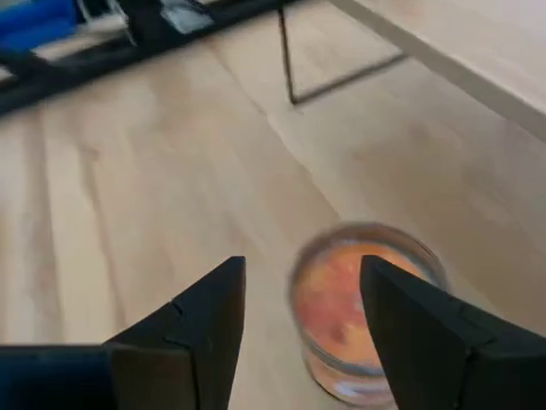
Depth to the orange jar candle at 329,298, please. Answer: ~7.1 in
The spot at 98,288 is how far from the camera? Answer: ~11.7 in
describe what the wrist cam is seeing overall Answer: The gripper's two dark fingers come in from the bottom of the frame, over a light wood surface. A round clear container with something orange-red in it sits between and partly behind the fingers. There's a thin dark metal frame near the top, a pale board edge at the upper right, and some blurry dark and blue items at the upper left.
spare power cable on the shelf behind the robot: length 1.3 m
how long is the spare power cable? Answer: The spare power cable is 1.3 m long.
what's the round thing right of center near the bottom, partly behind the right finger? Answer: a clear round container with orange-red contents
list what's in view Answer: Two dark gripper fingers, a clear round container with orange-red contents, a wood surface, a thin dark metal frame, a pale board edge, and blurry dark and blue items.
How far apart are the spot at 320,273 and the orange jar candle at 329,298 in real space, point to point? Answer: ~0.5 in
